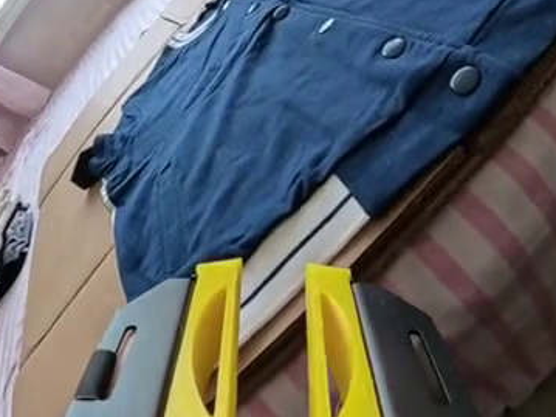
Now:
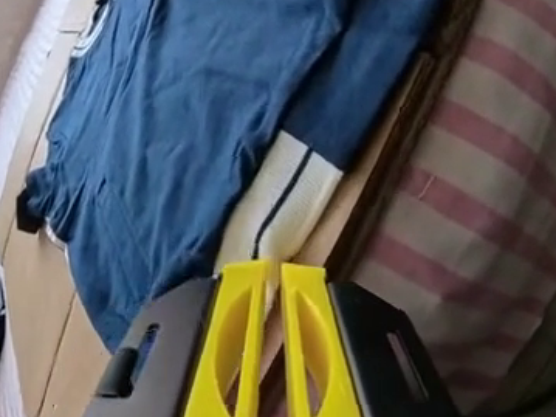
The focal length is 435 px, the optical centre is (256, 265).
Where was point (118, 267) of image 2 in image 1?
[159, 240]
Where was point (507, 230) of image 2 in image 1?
[487, 309]
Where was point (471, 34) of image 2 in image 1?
[504, 144]
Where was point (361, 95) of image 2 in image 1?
[402, 166]
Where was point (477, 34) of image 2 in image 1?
[509, 145]
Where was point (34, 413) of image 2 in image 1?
[30, 346]
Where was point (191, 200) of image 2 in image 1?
[241, 204]
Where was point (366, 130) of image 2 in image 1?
[396, 192]
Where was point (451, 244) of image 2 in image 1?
[437, 304]
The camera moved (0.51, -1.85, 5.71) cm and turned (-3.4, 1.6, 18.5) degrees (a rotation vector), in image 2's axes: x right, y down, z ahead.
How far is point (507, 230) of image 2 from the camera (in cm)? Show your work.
In image 1: (487, 309)
Lens distortion: too large to triangulate
Estimated depth ≈ 24.9 cm
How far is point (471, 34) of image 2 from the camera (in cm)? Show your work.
In image 1: (504, 144)
Lens distortion: too large to triangulate
Estimated depth ≈ 21.0 cm
